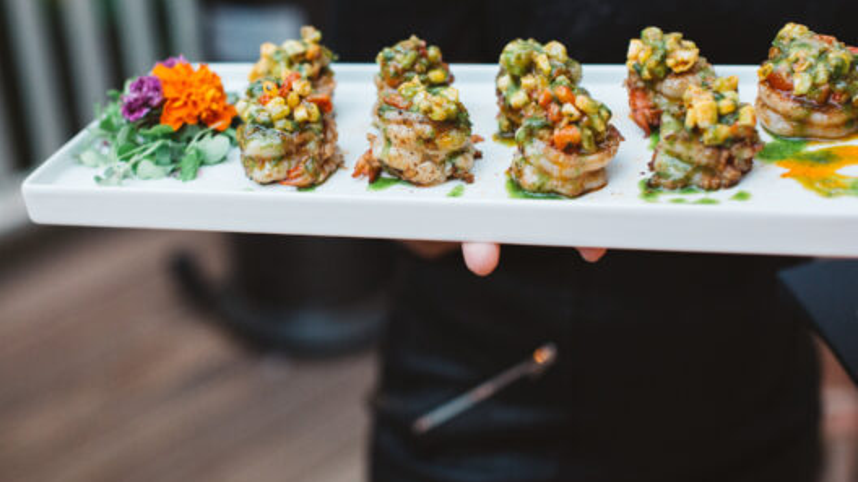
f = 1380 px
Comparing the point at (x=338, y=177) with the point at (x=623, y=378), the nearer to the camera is the point at (x=338, y=177).
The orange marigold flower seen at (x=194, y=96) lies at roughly 55.9 centimetres from the camera.
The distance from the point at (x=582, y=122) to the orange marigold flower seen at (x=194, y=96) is 15.8 centimetres.
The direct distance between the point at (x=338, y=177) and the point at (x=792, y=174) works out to 17.3 centimetres.
